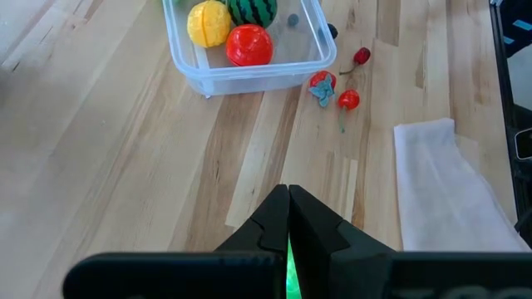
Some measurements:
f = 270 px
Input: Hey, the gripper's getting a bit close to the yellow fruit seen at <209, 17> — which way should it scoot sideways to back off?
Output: right
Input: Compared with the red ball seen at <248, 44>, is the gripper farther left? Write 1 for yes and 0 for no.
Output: 0
